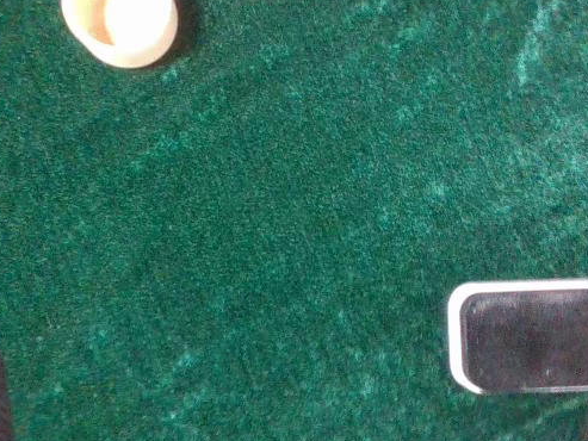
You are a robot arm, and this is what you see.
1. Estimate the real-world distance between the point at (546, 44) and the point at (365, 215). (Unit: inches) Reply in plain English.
The Euclidean distance from the point at (546, 44) to the point at (365, 215) measures 5.6 in.
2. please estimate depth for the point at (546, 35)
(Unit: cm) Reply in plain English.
Looking through the camera, the point at (546, 35) is about 42.7 cm away.
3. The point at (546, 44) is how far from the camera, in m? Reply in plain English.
The camera sees the point at (546, 44) at a depth of 0.427 m.
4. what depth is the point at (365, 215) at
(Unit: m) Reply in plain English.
The distance from the camera to the point at (365, 215) is 0.423 m.
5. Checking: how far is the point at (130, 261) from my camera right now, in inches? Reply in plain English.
From the viewpoint of this photo, the point at (130, 261) is 16.4 in away.
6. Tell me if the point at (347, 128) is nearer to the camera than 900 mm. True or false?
True.
